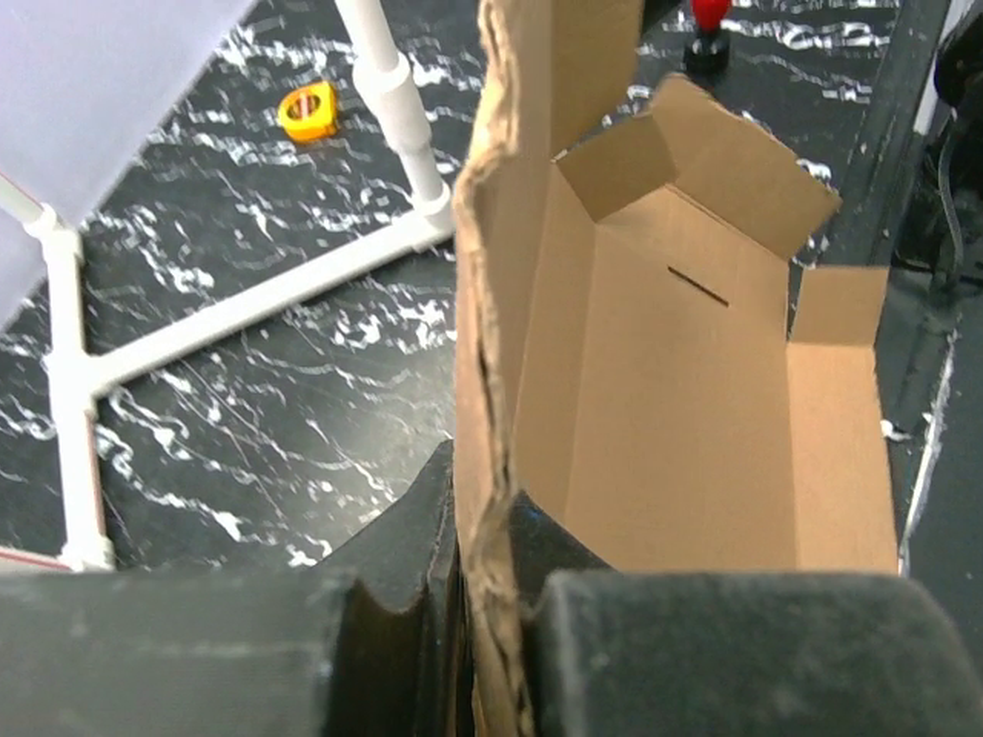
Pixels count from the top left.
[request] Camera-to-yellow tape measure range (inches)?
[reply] 26.8 inches from the camera.
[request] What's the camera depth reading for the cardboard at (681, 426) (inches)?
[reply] Roughly 15.6 inches.
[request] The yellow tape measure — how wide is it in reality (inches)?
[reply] I'd say 2.3 inches.
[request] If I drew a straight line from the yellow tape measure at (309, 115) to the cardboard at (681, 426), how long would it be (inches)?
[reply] Roughly 19.9 inches.
